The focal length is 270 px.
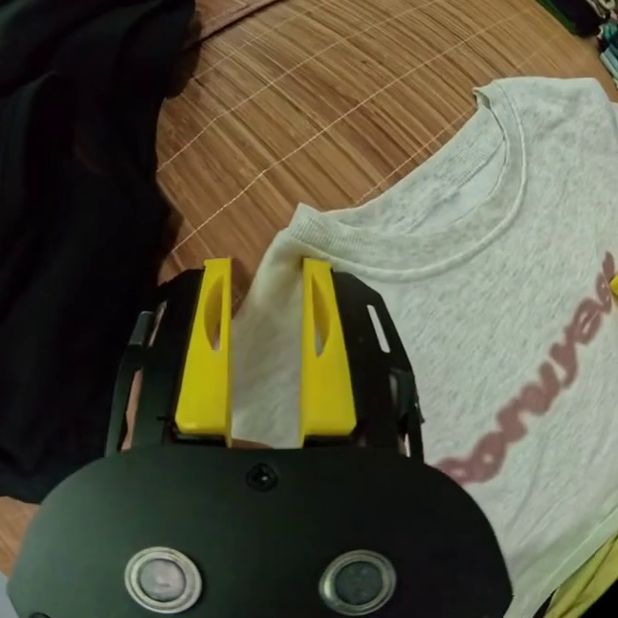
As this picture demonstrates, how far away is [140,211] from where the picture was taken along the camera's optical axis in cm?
19.5

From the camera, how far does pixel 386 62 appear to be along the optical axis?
0.22 metres

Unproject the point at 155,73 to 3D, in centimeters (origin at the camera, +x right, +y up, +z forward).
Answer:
(-15.8, 25.3, 18.6)

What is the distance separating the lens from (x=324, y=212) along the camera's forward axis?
0.667ft

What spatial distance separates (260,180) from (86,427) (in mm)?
284

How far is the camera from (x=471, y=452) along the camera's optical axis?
0.738ft

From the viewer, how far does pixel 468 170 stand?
21.5cm

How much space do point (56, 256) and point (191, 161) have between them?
0.512 ft

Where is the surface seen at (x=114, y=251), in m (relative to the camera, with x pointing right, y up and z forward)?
(-0.160, 0.044, 0.181)

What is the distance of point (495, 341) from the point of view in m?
0.22

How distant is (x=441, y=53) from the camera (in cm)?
21.7

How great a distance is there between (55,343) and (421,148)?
37.0 centimetres

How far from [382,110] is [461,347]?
0.24 m

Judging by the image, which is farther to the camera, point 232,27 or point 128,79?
point 232,27

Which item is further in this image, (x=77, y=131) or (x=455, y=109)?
(x=455, y=109)

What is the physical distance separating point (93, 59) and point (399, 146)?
31.4cm

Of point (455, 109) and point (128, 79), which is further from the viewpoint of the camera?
point (455, 109)

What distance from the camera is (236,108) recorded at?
22.0 cm

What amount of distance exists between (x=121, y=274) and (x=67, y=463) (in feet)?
0.70

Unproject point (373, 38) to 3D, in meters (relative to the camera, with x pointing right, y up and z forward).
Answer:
(0.095, 0.313, 0.216)

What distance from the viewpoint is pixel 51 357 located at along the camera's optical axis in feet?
0.50
